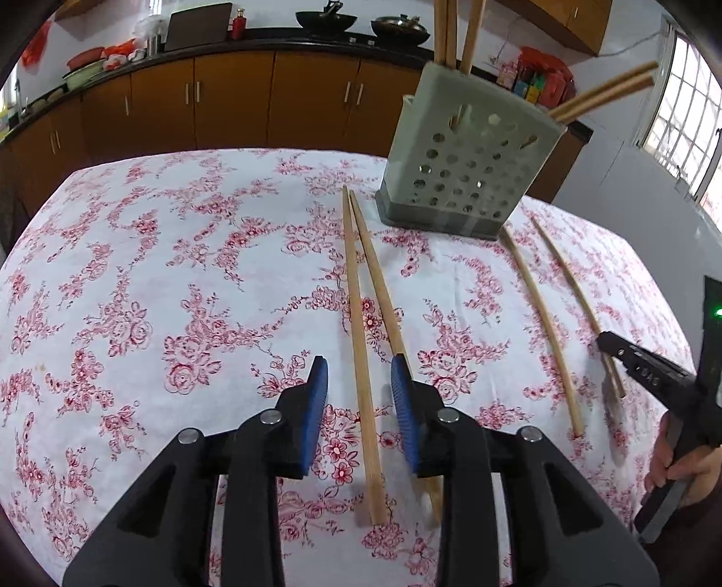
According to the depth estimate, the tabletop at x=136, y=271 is 0.153 m from the camera.
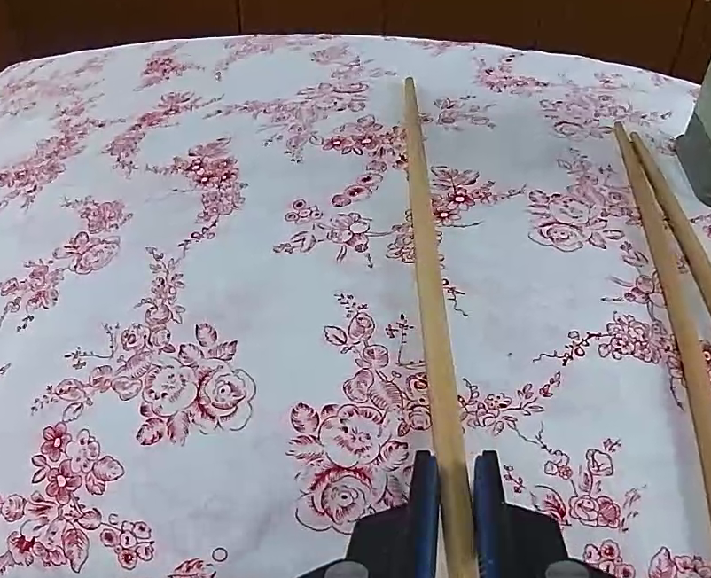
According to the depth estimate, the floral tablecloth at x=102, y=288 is 0.174 m from the camera.
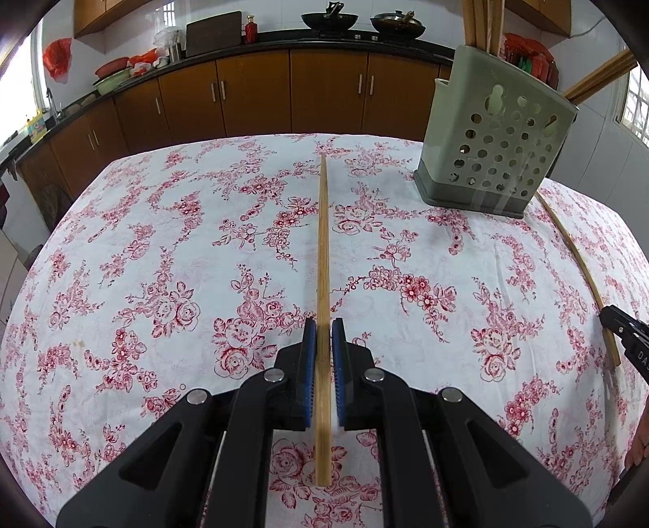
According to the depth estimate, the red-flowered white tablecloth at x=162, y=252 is 0.162 m from the camera.
